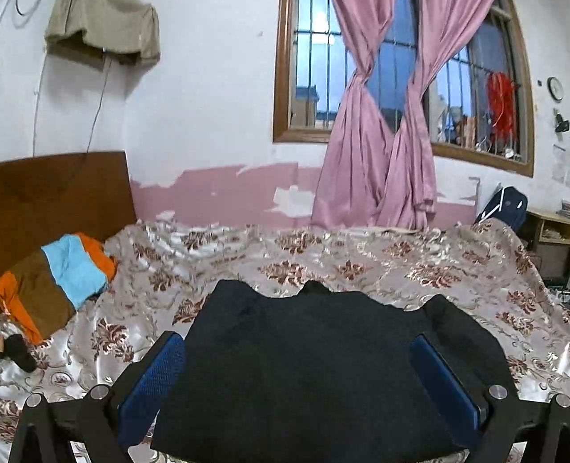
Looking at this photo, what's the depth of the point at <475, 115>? 133.3 centimeters or so.
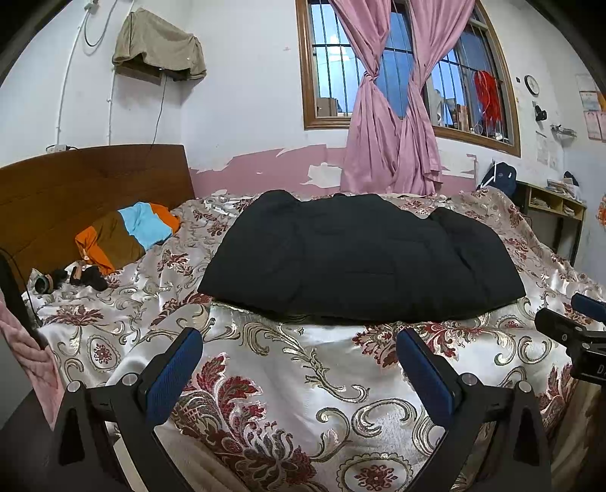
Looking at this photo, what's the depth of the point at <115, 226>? 73.6 centimeters or so.
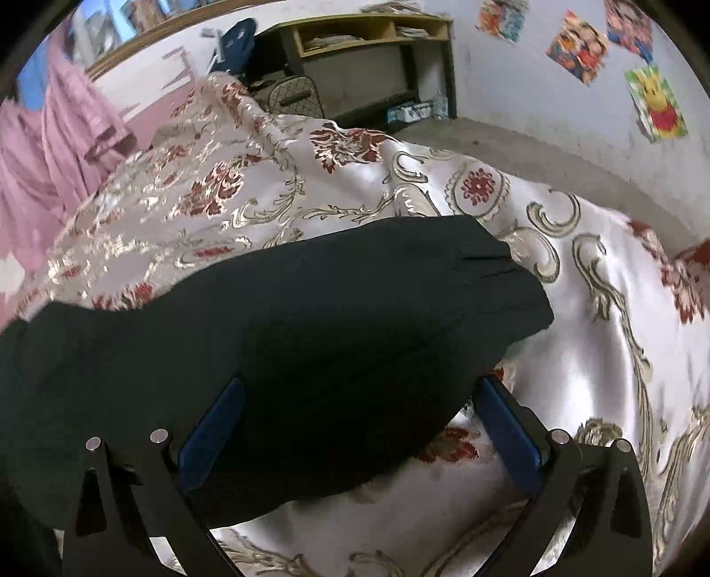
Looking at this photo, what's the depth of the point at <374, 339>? 10.1 centimeters or so.
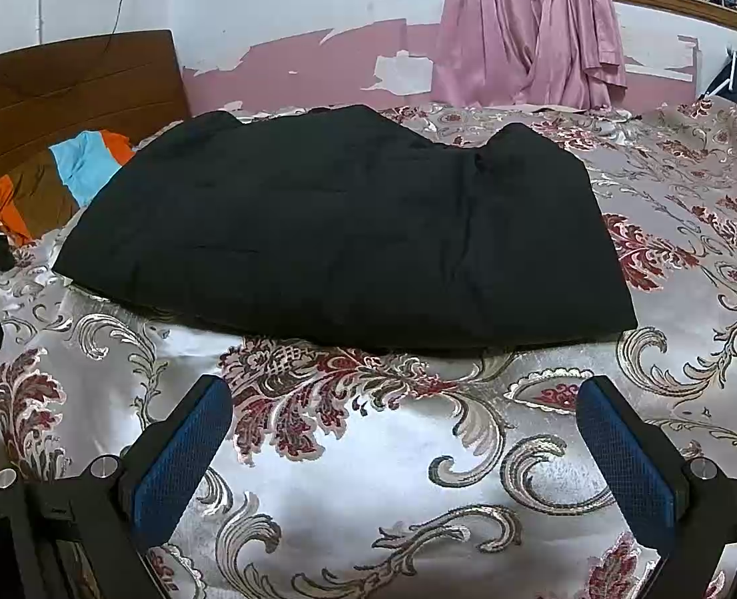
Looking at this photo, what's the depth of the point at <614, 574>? 15.0 centimeters or so.
